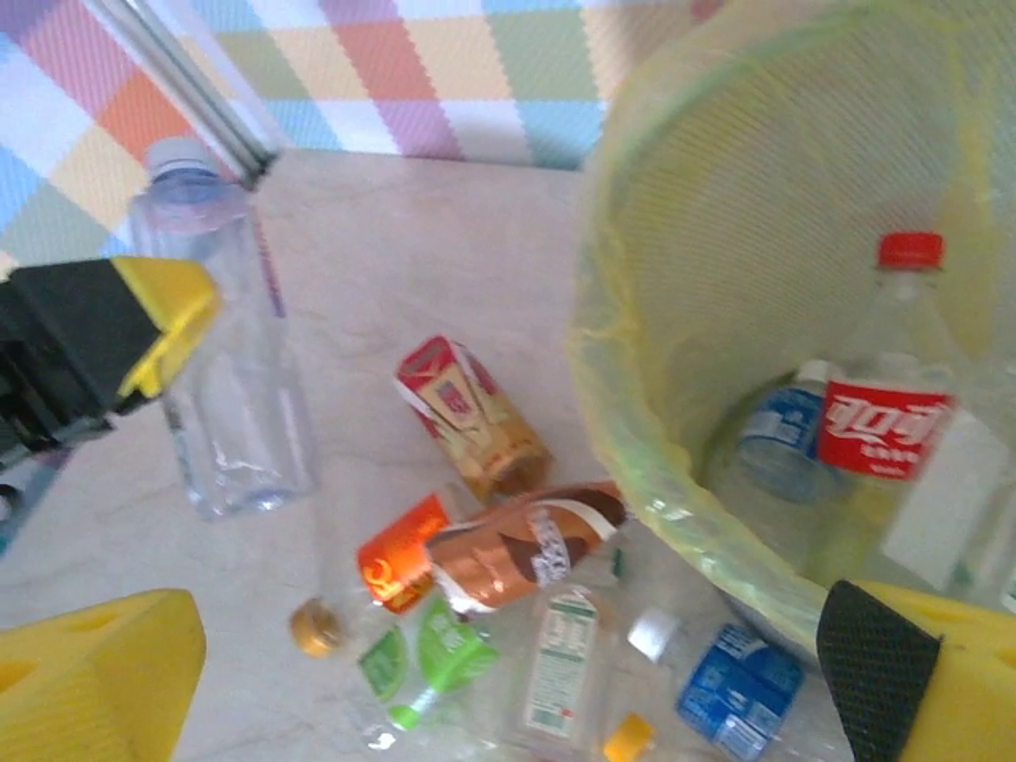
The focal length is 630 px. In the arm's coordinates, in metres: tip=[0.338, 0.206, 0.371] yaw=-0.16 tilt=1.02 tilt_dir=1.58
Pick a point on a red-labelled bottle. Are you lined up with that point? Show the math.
Red-labelled bottle: at (881, 431)
Going straight down, the gripper lands at: (667, 722)
Gap right in the image: about 0.132 m
Gap up in the image: about 0.124 m
Image right, in the arm's axes = (cos(yaw), sin(yaw)) = (cos(-0.16), sin(-0.16)) = (0.987, -0.159)
Image up, in the arm's axes = (-sin(yaw), cos(yaw)) = (0.159, 0.987)
Move = gap right * image right + gap up * image up = 0.132 * (0.987, -0.159) + 0.124 * (0.159, 0.987) = (0.150, 0.101) m
New position = tip + move = (0.338, 0.206) + (0.150, 0.101) = (0.488, 0.307) m
Distance to move = sqrt(0.150^2 + 0.101^2) = 0.181 m
Lined up (within 0.02 m)? 0.181 >= 0.02, so no
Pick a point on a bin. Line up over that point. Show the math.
Bin: at (635, 462)
Going straight down, the gripper lands at: (667, 722)
Gap right in the image: about 0.016 m (as if seen from straight overhead; perspective puts the point's pixel left of the landing spot)
Gap up in the image: about 0.056 m
Image right, in the arm's axes = (cos(yaw), sin(yaw)) = (cos(-0.16), sin(-0.16)) = (0.987, -0.159)
Image up, in the arm's axes = (-sin(yaw), cos(yaw)) = (0.159, 0.987)
Move = gap right * image right + gap up * image up = 0.016 * (0.987, -0.159) + 0.056 * (0.159, 0.987) = (0.025, 0.053) m
New position = tip + move = (0.338, 0.206) + (0.025, 0.053) = (0.363, 0.259) m
Distance to move = sqrt(0.025^2 + 0.053^2) = 0.059 m
Lined up before the move (within 0.02 m)? 0.059 >= 0.02, so no
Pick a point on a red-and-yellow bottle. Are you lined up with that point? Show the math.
Red-and-yellow bottle: at (469, 415)
Going straight down, the gripper lands at: (667, 722)
Gap right in the image: about -0.113 m
Gap up in the image: about 0.202 m
Image right, in the arm's axes = (cos(yaw), sin(yaw)) = (cos(-0.16), sin(-0.16)) = (0.987, -0.159)
Image up, in the arm's axes = (-sin(yaw), cos(yaw)) = (0.159, 0.987)
Move = gap right * image right + gap up * image up = -0.113 * (0.987, -0.159) + 0.202 * (0.159, 0.987) = (-0.079, 0.217) m
New position = tip + move = (0.338, 0.206) + (-0.079, 0.217) = (0.259, 0.423) m
Distance to move = sqrt((-0.079)^2 + 0.217^2) = 0.231 m
Lined up (within 0.02 m)? 0.231 >= 0.02, so no
